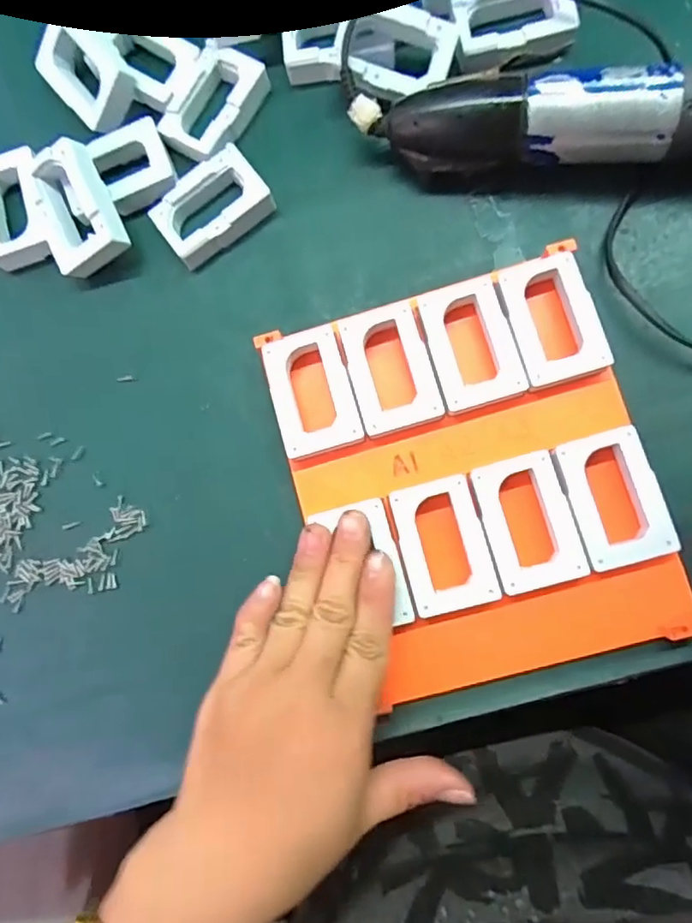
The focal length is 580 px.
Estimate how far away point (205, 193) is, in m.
0.30
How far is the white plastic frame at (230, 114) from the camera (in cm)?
32.1
